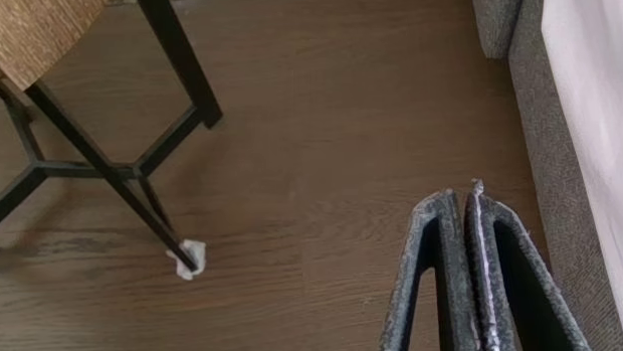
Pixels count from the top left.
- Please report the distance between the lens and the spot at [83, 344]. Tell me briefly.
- 90.0 cm from the camera.
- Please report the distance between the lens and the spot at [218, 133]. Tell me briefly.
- 101.5 cm from the camera.
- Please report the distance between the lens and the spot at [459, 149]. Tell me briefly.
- 93.6 cm from the camera.
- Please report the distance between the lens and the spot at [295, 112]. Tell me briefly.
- 101.0 cm from the camera.
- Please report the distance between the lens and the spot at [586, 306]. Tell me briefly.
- 57.8 cm from the camera.
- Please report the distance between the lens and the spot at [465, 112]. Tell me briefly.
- 96.1 cm from the camera.
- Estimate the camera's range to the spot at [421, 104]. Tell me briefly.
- Somewhere near 97.9 cm.
